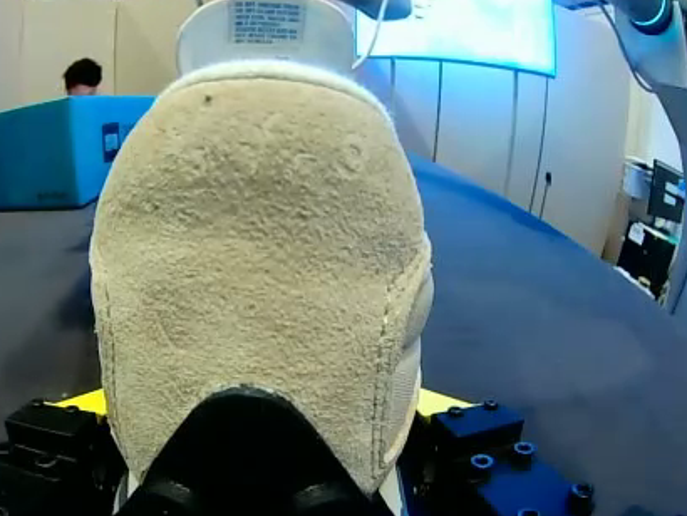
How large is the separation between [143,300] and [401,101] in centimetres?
219.8

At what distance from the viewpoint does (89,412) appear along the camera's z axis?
0.223 ft

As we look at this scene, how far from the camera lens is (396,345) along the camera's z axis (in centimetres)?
7.0

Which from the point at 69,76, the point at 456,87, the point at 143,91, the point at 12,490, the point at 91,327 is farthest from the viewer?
the point at 143,91

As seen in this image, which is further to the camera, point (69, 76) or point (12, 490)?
point (69, 76)

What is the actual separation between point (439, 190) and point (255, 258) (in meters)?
0.563

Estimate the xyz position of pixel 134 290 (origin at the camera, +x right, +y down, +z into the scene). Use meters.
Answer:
(-0.039, 0.006, 0.058)

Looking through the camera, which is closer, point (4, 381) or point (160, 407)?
point (160, 407)

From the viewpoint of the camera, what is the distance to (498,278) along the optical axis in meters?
0.280

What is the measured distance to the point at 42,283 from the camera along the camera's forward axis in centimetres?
18.6

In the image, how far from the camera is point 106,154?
0.392m

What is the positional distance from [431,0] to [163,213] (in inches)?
74.39

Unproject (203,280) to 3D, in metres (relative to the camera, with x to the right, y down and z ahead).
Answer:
(-0.024, 0.004, 0.059)

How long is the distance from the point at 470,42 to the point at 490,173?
92.7 cm

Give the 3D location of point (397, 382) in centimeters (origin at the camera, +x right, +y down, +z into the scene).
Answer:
(1.3, 2.7, 7.4)

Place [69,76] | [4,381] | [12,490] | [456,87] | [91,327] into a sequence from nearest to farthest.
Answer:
[12,490], [4,381], [91,327], [69,76], [456,87]

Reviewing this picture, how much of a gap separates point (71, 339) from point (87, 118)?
1.090 feet

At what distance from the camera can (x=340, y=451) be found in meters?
0.067

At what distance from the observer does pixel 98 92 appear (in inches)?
77.71

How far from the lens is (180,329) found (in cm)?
5.9

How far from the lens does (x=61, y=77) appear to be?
66.27 inches

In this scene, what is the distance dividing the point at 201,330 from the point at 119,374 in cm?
2.3

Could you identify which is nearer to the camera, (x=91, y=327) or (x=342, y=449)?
(x=342, y=449)
